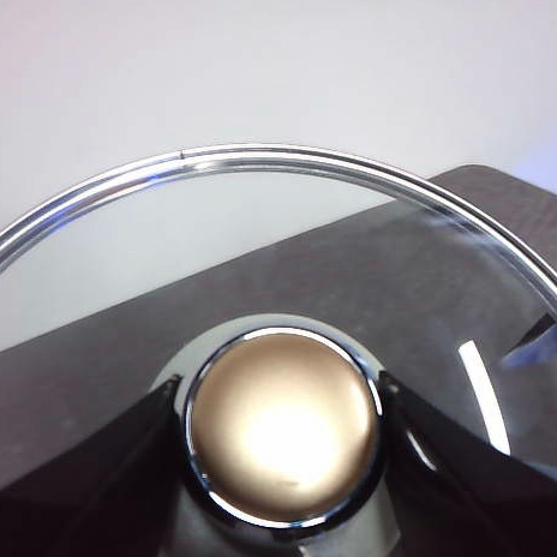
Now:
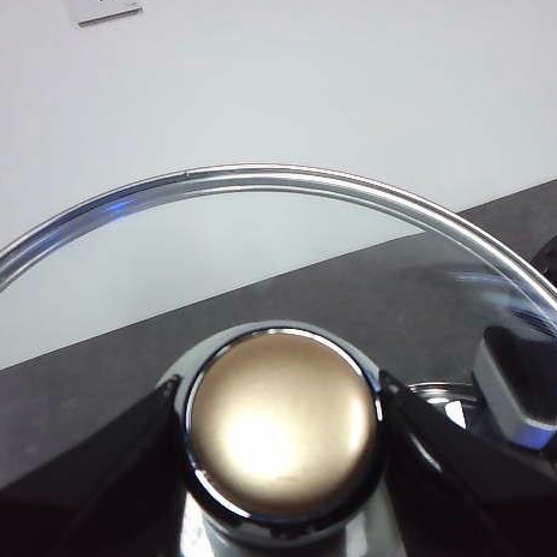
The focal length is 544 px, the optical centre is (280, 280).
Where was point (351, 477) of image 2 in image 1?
moved
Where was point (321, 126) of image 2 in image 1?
[169, 148]
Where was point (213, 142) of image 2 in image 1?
[37, 165]
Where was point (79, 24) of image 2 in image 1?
out of view
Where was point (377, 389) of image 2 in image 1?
on the gripper
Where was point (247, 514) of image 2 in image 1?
moved
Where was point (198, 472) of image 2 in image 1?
moved
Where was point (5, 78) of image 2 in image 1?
out of view
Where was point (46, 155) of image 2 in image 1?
out of view
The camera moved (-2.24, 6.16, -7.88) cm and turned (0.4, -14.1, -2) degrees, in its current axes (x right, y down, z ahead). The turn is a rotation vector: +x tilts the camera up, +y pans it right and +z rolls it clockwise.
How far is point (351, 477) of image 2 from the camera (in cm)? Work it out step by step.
Same point in image 1: it moved, so can't triangulate
Depth ≈ 9.4 cm
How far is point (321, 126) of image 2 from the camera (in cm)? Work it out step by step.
Same point in image 1: (169, 148)
Lens distortion: small
Corrected for the turn = (169, 148) rotated by (-0.4, 14.1, 2) degrees = (309, 153)
Shift in y = 153 - 126 = 27 px
Pixels from centre = 153 - 280 = -127 px
Depth = (focal length × move down - pixels from centre × move ahead) / shift = (544 × 6.16 - (-127) × (-7.88)) / 27 = (3351.04 - 1000.76) / 27 = 2350.28 / 27 = 87.0 cm
